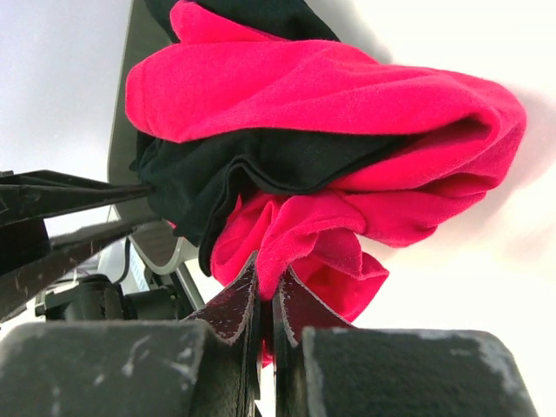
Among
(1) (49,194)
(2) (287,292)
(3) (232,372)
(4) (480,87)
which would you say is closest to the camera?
(3) (232,372)

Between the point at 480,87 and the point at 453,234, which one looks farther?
the point at 453,234

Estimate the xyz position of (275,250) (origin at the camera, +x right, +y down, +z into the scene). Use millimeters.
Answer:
(-1, 15, 129)

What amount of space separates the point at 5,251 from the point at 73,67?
16.03 inches

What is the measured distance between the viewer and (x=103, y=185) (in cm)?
23.3

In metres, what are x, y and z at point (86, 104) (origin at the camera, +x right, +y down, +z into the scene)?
(-0.303, -0.169, 0.534)

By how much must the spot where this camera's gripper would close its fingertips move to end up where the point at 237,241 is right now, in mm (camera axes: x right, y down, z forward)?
(-18, -4, 37)

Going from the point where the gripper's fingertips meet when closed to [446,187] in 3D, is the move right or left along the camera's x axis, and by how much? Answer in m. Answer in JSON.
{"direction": "right", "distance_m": 0.083}

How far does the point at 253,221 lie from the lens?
185 millimetres

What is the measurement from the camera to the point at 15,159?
1.742ft

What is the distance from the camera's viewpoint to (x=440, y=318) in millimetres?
213

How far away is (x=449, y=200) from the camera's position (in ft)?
0.52

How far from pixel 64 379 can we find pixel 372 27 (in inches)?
10.90

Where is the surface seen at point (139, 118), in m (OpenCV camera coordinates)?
(-0.106, -0.071, 0.259)

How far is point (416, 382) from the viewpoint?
0.03m

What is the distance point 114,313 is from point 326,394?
1.364 feet

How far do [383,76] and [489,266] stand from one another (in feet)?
0.41

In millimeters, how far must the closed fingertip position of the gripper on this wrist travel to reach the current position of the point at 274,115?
69

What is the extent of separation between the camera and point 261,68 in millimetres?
201

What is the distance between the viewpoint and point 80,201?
0.656 feet

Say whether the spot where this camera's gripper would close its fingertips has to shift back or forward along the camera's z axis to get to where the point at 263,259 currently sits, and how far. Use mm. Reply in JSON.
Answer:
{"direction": "back", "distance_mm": 23}

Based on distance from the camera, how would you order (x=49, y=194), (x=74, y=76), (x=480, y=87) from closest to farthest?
1. (x=480, y=87)
2. (x=49, y=194)
3. (x=74, y=76)

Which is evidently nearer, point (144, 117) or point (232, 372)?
point (232, 372)

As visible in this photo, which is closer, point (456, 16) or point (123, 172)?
point (456, 16)

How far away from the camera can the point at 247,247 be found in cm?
17.6

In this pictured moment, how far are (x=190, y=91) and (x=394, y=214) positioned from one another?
0.496 feet

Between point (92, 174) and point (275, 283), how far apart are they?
0.63 m
